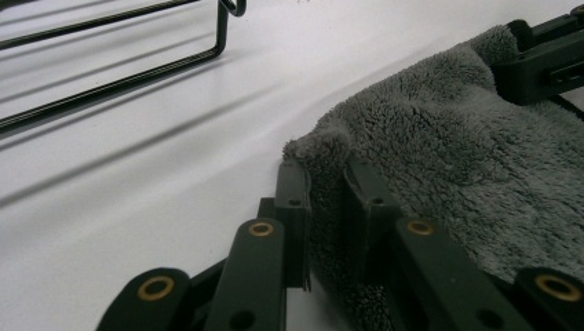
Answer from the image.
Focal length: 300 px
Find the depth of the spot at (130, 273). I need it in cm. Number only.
8.9

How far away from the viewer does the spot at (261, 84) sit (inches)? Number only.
5.1

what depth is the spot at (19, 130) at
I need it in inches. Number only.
3.9

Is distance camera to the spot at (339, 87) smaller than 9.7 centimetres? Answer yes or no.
No

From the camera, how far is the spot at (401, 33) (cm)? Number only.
16.8

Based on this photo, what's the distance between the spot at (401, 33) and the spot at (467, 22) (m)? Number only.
0.056

